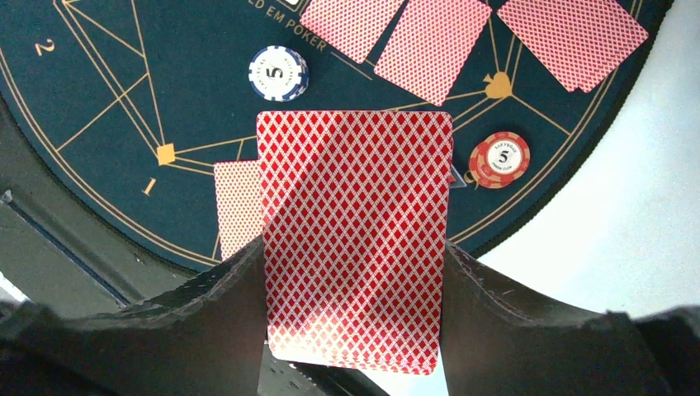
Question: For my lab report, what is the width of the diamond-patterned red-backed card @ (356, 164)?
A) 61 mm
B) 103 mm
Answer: A

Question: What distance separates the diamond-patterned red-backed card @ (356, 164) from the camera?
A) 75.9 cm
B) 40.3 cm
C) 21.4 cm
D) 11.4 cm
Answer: D

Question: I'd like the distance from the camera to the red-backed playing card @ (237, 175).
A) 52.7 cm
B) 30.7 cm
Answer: B

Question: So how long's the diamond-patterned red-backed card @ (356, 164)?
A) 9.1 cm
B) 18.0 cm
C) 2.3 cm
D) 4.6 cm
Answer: A

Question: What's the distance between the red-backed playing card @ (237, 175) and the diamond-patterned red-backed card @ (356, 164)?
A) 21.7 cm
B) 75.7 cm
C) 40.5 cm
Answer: A

